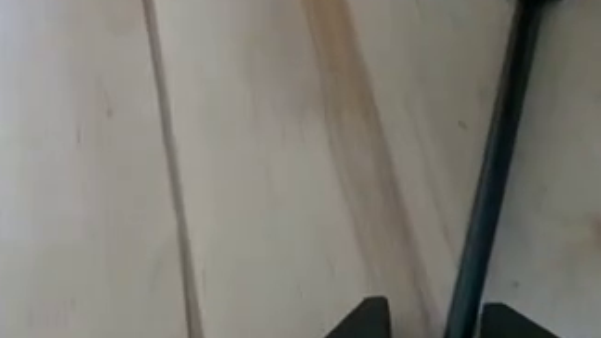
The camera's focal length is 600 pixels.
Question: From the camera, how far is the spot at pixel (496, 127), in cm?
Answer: 10.8

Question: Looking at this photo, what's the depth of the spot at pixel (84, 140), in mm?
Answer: 128

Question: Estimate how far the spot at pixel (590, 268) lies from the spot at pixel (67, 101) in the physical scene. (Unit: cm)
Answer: 10.7

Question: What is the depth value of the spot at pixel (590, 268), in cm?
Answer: 9.4

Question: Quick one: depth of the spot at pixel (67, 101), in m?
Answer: 0.133

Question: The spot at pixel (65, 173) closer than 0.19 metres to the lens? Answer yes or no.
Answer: Yes

